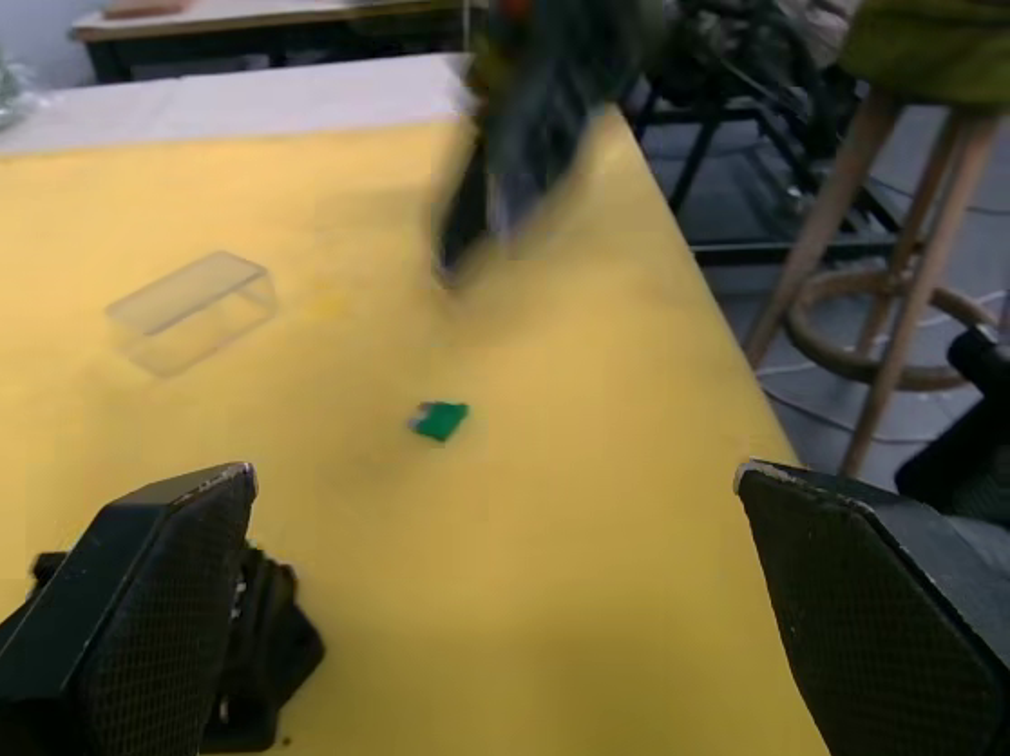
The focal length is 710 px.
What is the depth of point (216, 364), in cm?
29.7
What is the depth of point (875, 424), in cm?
108.8
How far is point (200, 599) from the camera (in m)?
0.080
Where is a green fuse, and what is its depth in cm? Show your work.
Location: (437, 420)
Endpoints: (411, 420), (460, 423)
Size in pixels = √((460 - 411)² + (423 - 420)²) = 49 px
True size ≈ 1.8 cm
Distance from the camera = focal length × true size / size in pixels = 710 × 1.8 / 49 = 26.1 cm
